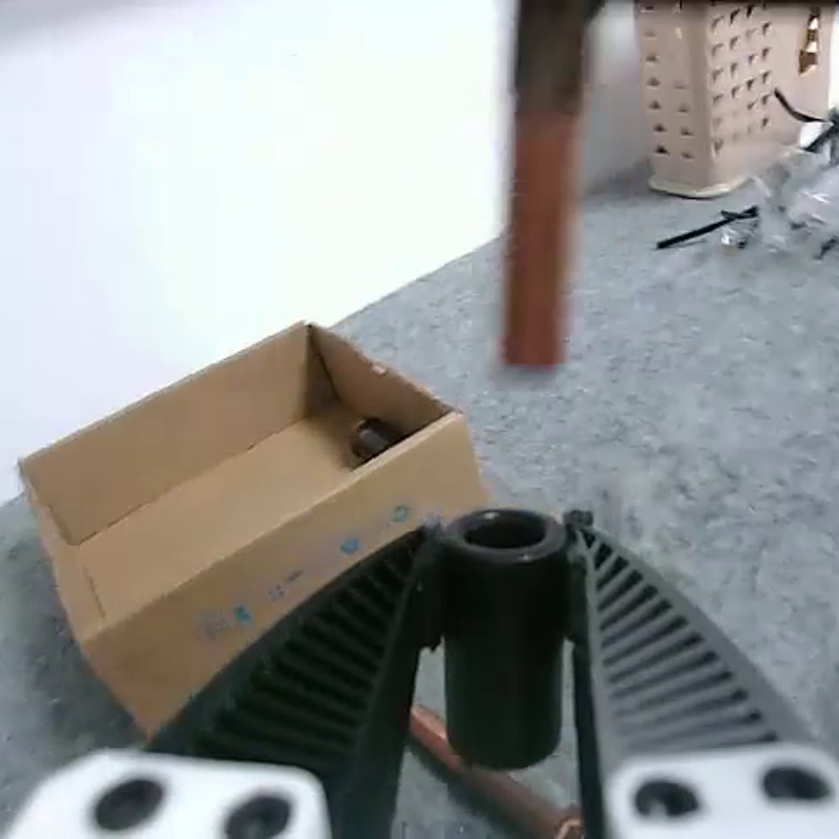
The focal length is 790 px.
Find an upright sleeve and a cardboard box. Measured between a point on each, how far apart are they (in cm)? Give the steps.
Upright sleeve: pixel (504, 665), depth ≈ 12.0 cm
Cardboard box: pixel (275, 579), depth ≈ 28.0 cm
Offset in the image plane ≈ 8.3 cm
Depth offset = 28.0 − 12.0 = 16.0 cm
Total distance = √(offset in the image plane² + depth offset²) = √(8.3² + 16.0²) = 18.0 cm
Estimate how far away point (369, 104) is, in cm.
50.3
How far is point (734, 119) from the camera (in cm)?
54.3
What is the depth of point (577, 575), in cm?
11.6
